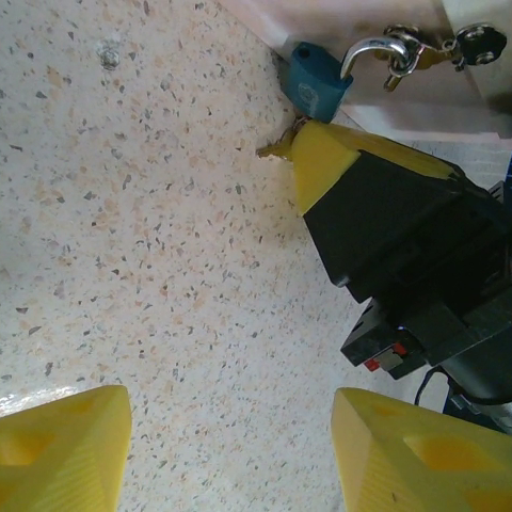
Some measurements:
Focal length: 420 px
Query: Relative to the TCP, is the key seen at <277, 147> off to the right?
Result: yes
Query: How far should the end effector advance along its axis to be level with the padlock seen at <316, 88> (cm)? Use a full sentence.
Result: The forward distance from the fingertips along the tool axis to the padlock seen at <316, 88> is 10.2 centimetres.
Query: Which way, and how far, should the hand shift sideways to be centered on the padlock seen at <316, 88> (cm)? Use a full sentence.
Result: The left/right gap between the gripper fingers and the padlock seen at <316, 88> measures 3.1 centimetres right.
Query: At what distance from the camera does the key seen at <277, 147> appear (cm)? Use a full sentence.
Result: The estimated depth of the key seen at <277, 147> from the camera is 18.3 centimetres.
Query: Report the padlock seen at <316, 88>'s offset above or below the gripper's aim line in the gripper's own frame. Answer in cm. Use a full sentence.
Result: The up/down move of the end effector in its own frame that lines it up with the padlock seen at <316, 88> is 5.8 centimetres up.
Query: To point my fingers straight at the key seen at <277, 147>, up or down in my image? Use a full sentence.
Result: In image space, the end effector points at the key seen at <277, 147> after moving up.
